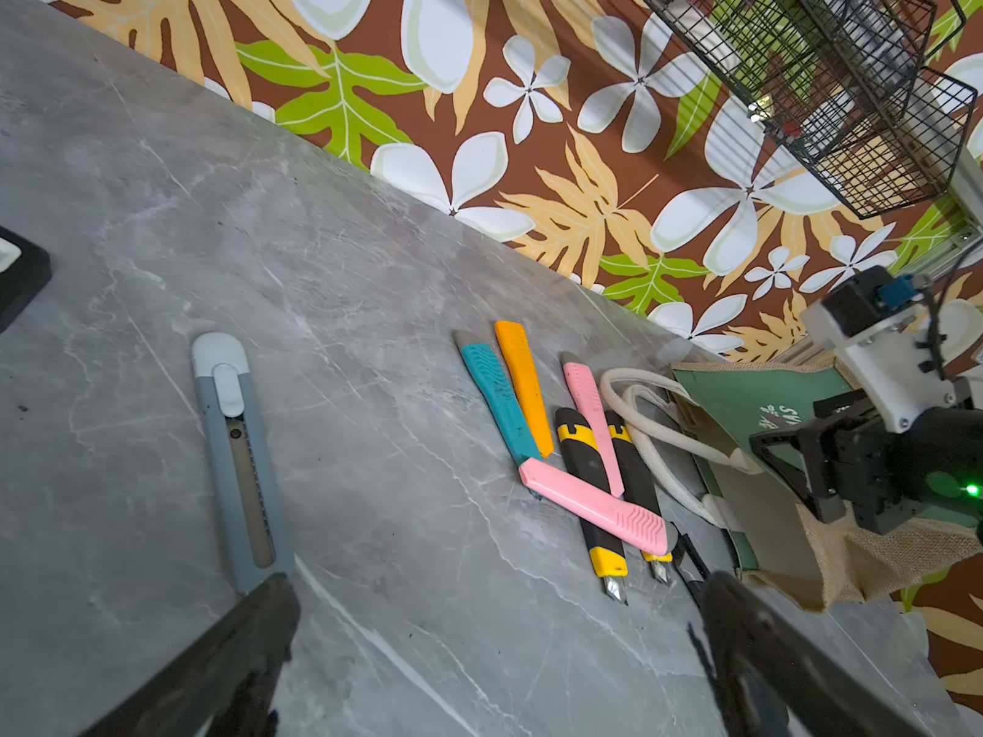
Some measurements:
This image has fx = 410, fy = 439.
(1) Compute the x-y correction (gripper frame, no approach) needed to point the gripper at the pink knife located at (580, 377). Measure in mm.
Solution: In the gripper frame, pointing the fingers straight at the pink knife located at (580, 377) calls for a shift of 91 millimetres to the right and 126 millimetres down.
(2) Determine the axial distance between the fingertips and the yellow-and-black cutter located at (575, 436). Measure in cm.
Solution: That'd be 25.2 centimetres.
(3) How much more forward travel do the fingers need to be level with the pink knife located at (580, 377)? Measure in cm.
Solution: 33.3 centimetres or so.
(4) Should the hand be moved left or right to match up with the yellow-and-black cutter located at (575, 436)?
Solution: Hmm, right.
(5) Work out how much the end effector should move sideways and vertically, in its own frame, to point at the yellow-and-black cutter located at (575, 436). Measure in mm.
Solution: It's 73 millimetres to the right and 141 millimetres down.
